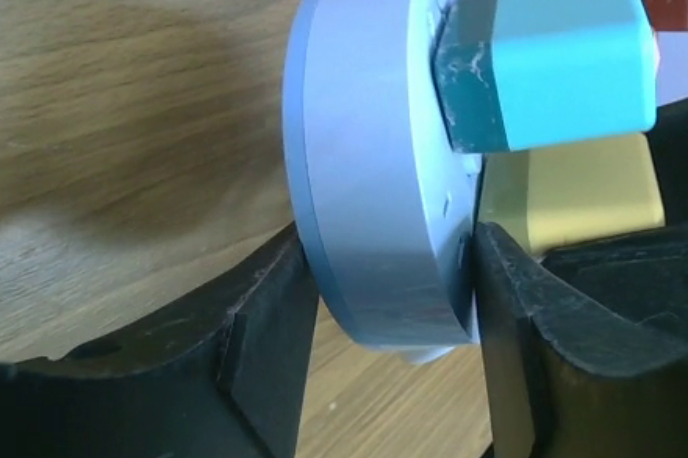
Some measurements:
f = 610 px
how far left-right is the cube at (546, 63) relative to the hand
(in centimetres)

3.1 to the right

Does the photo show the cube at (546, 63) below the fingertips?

no

